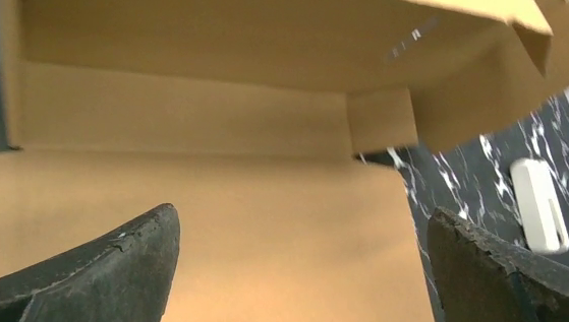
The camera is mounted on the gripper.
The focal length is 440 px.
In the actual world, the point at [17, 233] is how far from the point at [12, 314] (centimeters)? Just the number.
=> 21.7
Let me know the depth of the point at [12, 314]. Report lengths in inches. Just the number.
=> 2.7
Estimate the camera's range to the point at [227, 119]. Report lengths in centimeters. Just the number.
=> 34.4
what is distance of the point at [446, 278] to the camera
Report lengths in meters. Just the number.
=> 0.127
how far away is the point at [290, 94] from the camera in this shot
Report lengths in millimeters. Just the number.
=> 380
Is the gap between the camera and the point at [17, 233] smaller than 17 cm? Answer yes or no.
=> no
